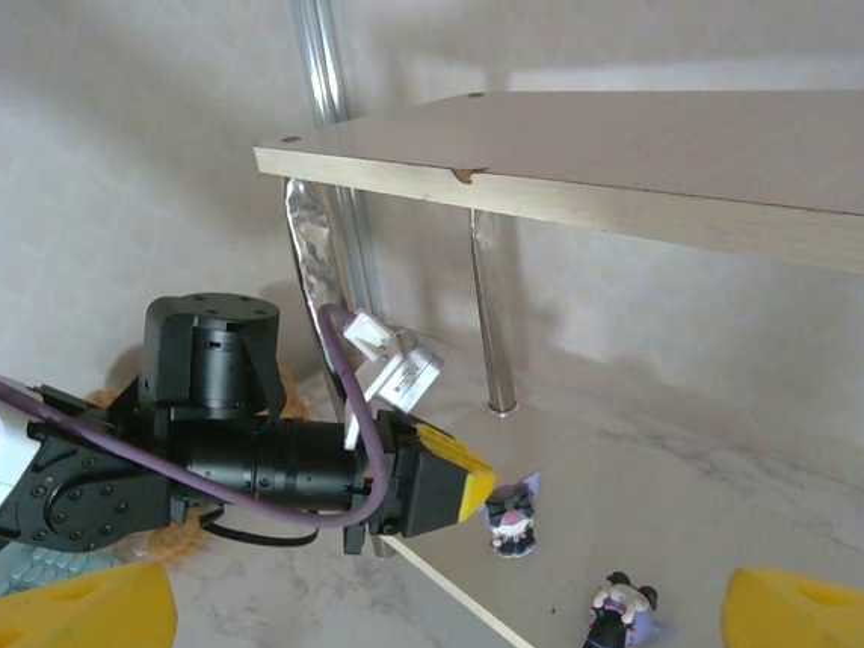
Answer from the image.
Which vertical rule-of-thirds line is the top board at x=801, y=177 nearer to: left or right? Right.
After a horizontal flip of this photo, the gripper would be on which side of the figurine at x=620, y=626: left or right? Right.
